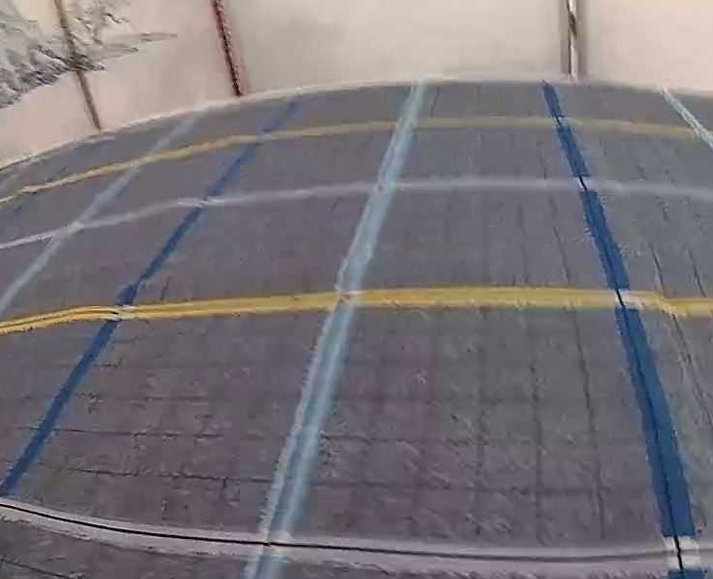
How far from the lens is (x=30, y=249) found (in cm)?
35.5

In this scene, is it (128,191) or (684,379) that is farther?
(128,191)

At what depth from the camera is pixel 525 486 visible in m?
0.145

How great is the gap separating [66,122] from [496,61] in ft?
2.999

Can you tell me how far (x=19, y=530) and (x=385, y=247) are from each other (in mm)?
181

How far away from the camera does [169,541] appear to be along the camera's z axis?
5.79 inches

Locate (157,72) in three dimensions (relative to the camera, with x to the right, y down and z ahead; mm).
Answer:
(-347, -406, 993)

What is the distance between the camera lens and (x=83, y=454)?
0.183m

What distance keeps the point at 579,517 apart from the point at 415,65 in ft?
2.601

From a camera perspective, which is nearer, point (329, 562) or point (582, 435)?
point (329, 562)

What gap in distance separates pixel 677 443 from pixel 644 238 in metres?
0.121

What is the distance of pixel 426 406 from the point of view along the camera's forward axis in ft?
0.577

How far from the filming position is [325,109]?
1.538 feet

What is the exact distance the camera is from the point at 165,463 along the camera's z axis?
172mm

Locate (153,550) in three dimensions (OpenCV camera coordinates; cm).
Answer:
(-5.6, 6.8, 14.5)

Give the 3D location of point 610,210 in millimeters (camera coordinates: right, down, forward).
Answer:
(118, -43, 267)

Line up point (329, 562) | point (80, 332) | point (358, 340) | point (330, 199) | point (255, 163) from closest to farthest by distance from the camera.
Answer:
point (329, 562) < point (358, 340) < point (80, 332) < point (330, 199) < point (255, 163)

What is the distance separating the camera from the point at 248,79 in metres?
0.892

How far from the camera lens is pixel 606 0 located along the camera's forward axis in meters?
0.692

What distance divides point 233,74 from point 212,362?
2.573 ft

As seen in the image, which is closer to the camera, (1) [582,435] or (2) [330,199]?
(1) [582,435]

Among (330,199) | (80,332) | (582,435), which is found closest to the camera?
(582,435)

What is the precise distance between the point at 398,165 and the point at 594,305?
166 millimetres
